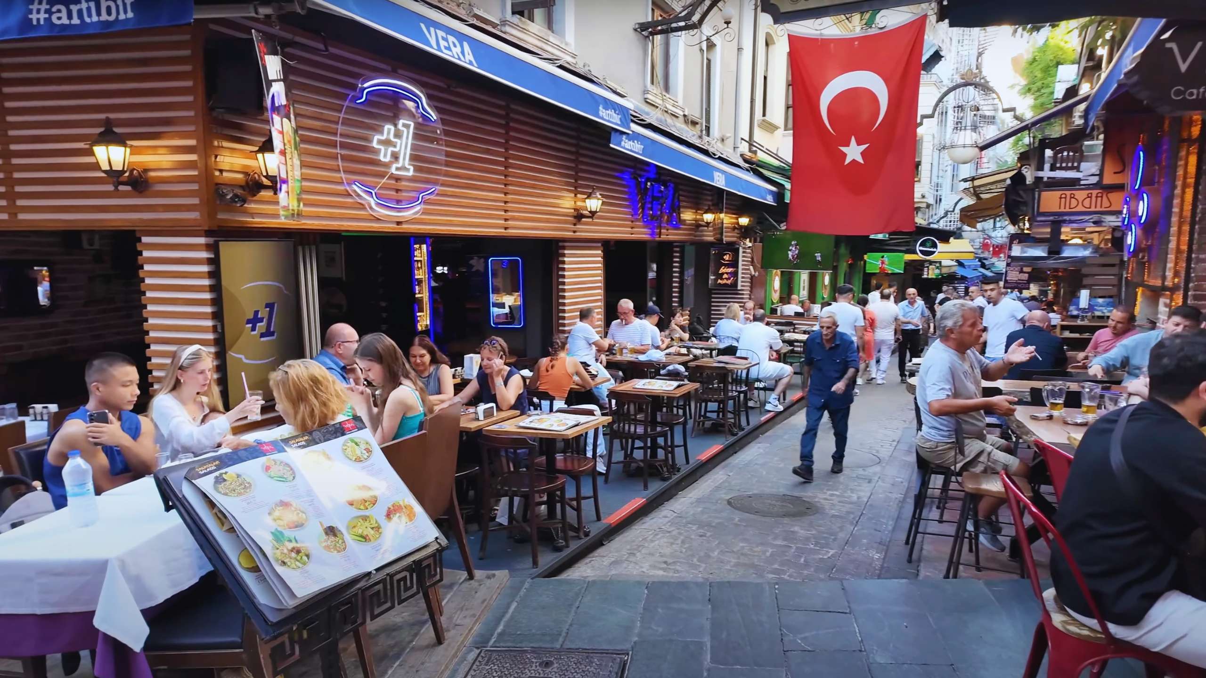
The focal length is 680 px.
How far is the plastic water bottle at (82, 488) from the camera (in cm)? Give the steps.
Opposite edges: (73, 449), (85, 526)
Real span ≈ 33.1 cm
Apparent span = sqrt((85 - 73)^2 + (526 - 449)^2) = 78 px
Distance = focal length * real span / apparent span = 680 * 33.1 / 78 = 288.6 cm
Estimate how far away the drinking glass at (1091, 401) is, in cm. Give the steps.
Opposite edges: (1090, 382), (1090, 416)
Real span ≈ 23.0 cm
Apparent span = 416 - 382 = 34 px
Distance = focal length * real span / apparent span = 680 * 23.0 / 34 = 460.0 cm
